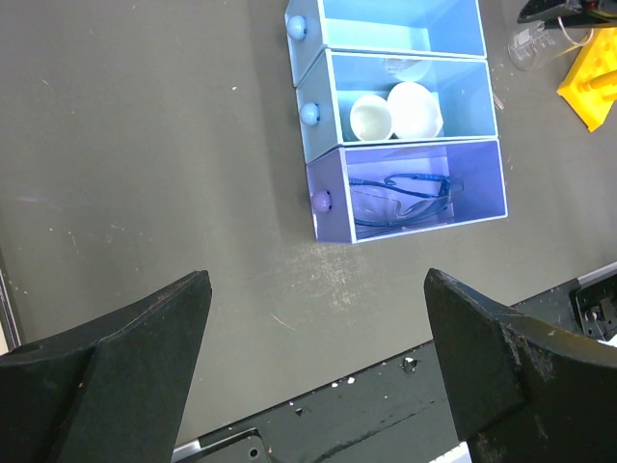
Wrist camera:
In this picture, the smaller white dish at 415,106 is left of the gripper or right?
Confirmed: right.

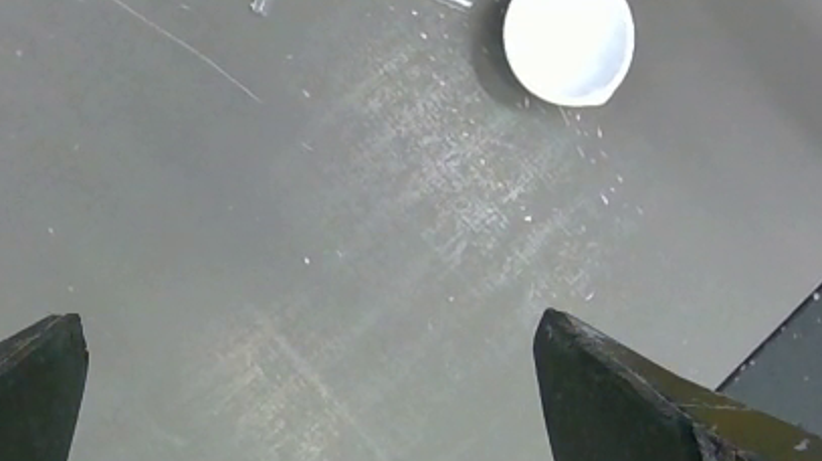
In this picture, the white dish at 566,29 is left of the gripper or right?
Confirmed: right.

